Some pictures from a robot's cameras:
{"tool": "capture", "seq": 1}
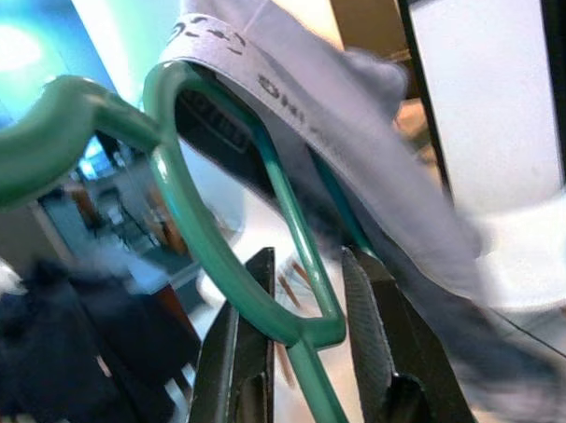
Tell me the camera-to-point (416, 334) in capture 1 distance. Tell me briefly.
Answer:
The depth is 0.073 meters.
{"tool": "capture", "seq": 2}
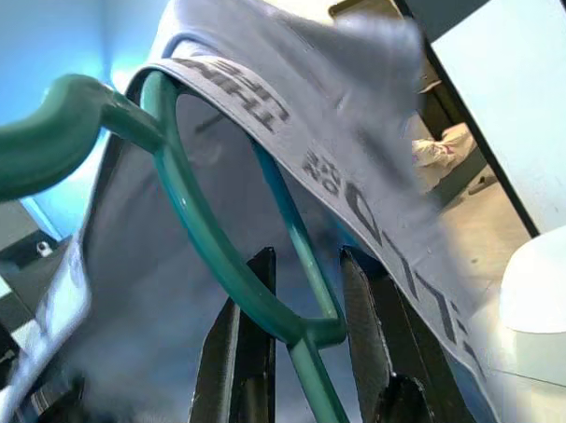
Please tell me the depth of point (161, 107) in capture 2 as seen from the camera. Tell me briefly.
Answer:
I'd say 0.078 meters.
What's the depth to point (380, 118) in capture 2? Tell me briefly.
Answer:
Around 0.197 meters.
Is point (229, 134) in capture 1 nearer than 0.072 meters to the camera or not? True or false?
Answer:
false
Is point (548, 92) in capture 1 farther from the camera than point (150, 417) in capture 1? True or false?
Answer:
true
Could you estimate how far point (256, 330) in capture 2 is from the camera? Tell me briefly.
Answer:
I'd say 0.075 meters.
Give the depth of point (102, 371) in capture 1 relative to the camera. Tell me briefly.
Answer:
Roughly 0.735 meters.
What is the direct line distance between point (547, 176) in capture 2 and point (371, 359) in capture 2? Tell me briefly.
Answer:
Around 1.215 meters.
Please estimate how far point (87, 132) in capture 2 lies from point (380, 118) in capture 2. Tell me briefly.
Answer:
Roughly 0.159 meters.
